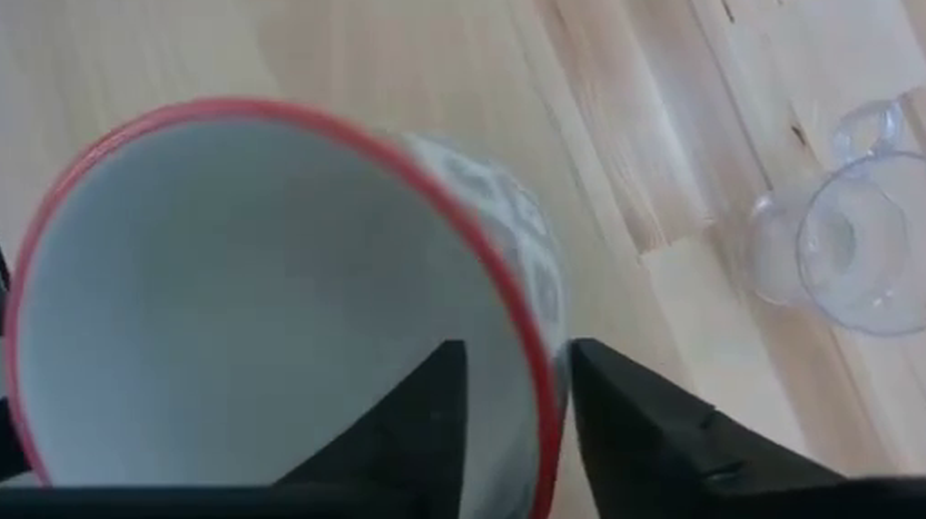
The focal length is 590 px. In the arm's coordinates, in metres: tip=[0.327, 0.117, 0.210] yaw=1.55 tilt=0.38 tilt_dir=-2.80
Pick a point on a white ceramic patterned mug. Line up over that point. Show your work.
White ceramic patterned mug: pixel (271, 322)
Where the gripper would land: (536, 290)
Offset right in the image ≈ -0.054 m
Offset up in the image ≈ 0.005 m (measured parallel to the ground, though from here the point appears below the landing spot)
Image right, in the arm's axes = (cos(yaw), sin(yaw)) = (cos(1.55), sin(1.55)) = (0.021, 1.000)
Image up, in the arm's axes = (-sin(yaw), cos(yaw)) = (-1.000, 0.021)
Move = offset right * image right + offset up * image up = -0.054 * (0.021, 1.000) + 0.005 * (-1.000, 0.021) = (-0.006, -0.054) m
New position = tip + move = (0.327, 0.117) + (-0.006, -0.054) = (0.321, 0.063) m
Length of the move = sqrt((-0.006)^2 + (-0.054)^2) = 0.054 m
Lined up already (within 0.02 m)? 0.054 >= 0.02, so no
